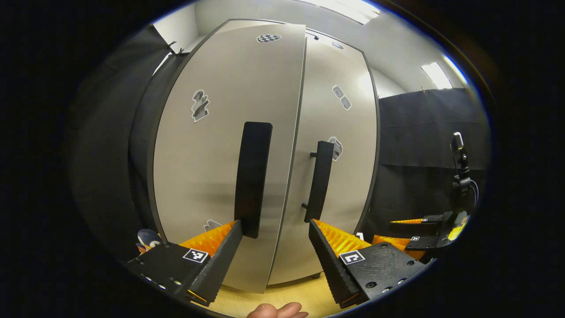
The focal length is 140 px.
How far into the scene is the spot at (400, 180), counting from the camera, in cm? 110.4 cm
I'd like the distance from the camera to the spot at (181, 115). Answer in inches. 6.6 in
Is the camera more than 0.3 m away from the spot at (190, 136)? nope
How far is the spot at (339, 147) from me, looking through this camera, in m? 0.269 m
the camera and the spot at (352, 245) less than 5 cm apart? nope
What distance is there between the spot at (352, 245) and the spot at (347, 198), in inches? 9.2 in
